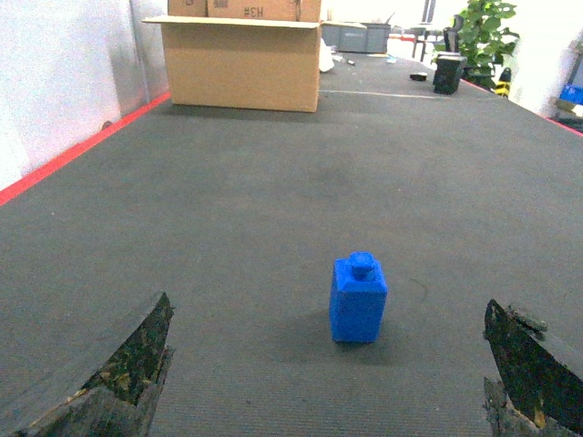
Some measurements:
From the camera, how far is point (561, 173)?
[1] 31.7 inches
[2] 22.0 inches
[1]
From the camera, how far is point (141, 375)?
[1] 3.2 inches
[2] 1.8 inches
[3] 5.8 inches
[1]
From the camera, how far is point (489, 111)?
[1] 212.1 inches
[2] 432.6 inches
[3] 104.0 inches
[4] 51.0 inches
[4]
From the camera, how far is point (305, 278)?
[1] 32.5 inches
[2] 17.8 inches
[2]
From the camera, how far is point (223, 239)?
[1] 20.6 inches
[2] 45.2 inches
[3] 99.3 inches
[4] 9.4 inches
[1]
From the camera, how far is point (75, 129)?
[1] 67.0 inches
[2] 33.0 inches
[2]
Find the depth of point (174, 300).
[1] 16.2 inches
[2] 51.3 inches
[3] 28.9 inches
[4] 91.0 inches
[1]
